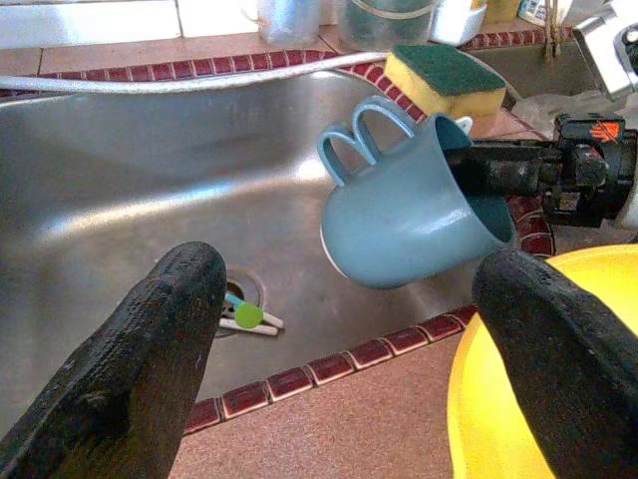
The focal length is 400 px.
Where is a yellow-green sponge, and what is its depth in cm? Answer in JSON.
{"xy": [442, 80], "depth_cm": 33.6}
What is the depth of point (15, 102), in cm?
32.0
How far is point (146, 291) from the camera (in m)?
0.076
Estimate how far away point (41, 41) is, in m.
0.372
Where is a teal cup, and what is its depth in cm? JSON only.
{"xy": [400, 224], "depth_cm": 21.1}
